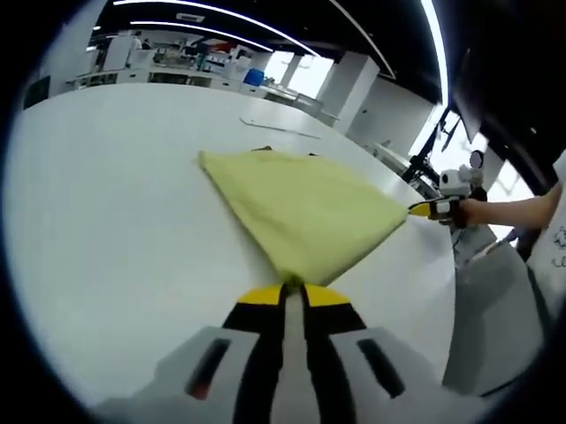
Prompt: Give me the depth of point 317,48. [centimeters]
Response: 429.7 centimeters

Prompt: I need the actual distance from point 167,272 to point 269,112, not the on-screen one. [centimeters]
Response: 69.1 centimeters

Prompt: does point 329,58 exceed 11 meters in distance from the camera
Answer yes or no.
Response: no

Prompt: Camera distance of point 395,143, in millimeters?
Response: 4251 millimeters

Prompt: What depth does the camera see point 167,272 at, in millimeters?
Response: 98 millimeters

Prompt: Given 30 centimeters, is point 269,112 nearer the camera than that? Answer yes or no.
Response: no

